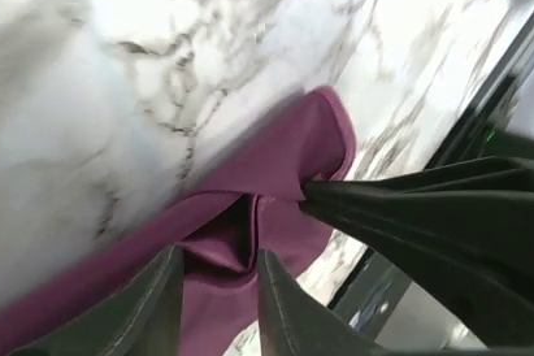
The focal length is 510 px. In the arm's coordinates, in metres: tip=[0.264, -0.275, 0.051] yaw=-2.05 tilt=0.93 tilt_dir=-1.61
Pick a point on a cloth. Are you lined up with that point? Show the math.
Cloth: pixel (242, 209)
Going straight down, the gripper lands at: (156, 227)
Error right in the image ~ 0.034 m
Error up in the image ~ -0.007 m (measured in the arm's xy plane; from this camera angle, the point appears above the landing spot)
Image right, in the arm's axes = (cos(yaw), sin(yaw)) = (cos(-2.05), sin(-2.05)) = (-0.461, -0.887)
Image up, in the arm's axes = (-sin(yaw), cos(yaw)) = (0.887, -0.461)
Move = error right * image right + error up * image up = 0.034 * (-0.461, -0.887) + (-0.007) * (0.887, -0.461) = (-0.022, -0.027) m
Goal = tip + move = (0.264, -0.275) + (-0.022, -0.027) = (0.242, -0.302) m
Length of the move = sqrt((-0.022)**2 + (-0.027)**2) = 0.035 m
Lined up (within 0.02 m)? 0.035 >= 0.02, so no
